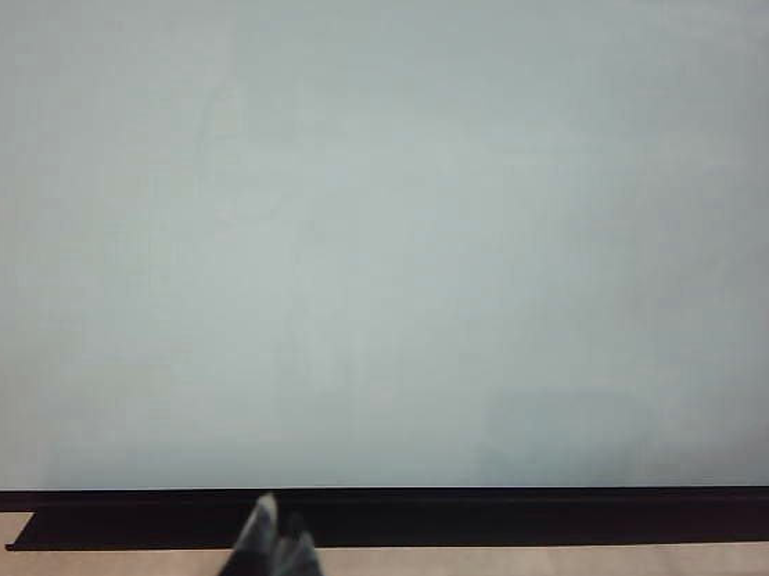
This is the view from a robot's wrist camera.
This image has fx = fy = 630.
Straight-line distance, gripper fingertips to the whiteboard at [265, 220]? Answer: 39.0 centimetres
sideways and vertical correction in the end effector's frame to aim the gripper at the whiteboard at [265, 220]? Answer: 4.9 centimetres to the left, 10.5 centimetres down
